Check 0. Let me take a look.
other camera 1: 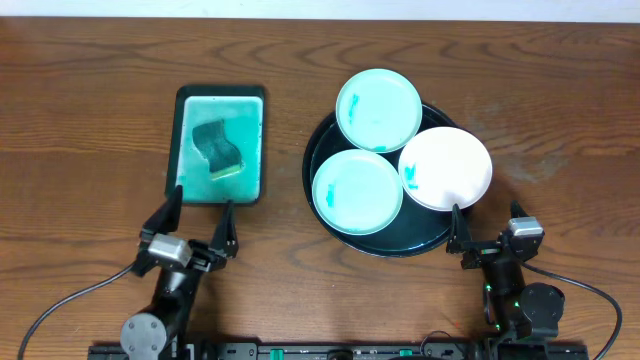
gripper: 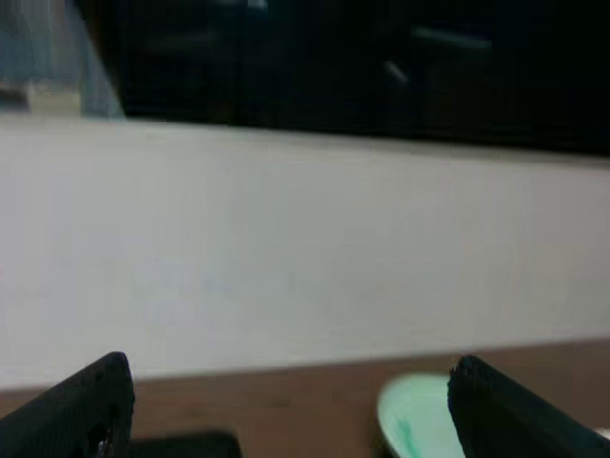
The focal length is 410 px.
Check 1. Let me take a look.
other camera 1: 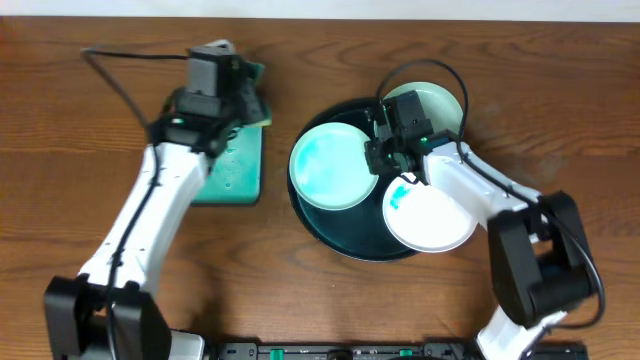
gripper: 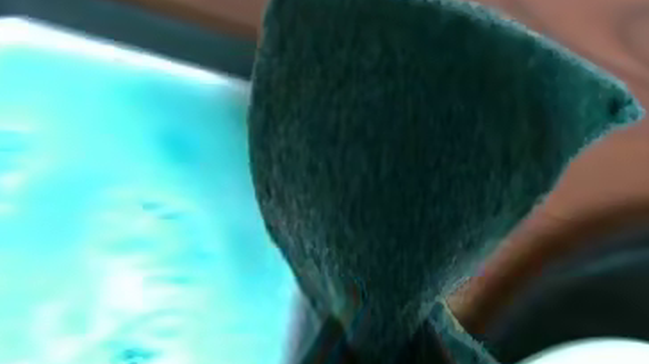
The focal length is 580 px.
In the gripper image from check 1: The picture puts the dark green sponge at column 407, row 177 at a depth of 3.4 in.
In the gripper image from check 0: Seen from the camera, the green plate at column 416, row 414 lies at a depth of 19.7 in.
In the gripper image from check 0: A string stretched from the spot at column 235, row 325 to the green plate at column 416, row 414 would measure 11.1 in.
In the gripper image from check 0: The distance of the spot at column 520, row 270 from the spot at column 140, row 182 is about 27.9 in.
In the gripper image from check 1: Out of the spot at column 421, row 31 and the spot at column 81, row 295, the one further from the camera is the spot at column 81, row 295.
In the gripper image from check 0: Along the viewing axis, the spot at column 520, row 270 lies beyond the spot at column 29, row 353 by 11.0 in.
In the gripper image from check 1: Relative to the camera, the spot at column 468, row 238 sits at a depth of 3.4 in.
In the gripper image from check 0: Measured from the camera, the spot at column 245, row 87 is 28.6 in away.
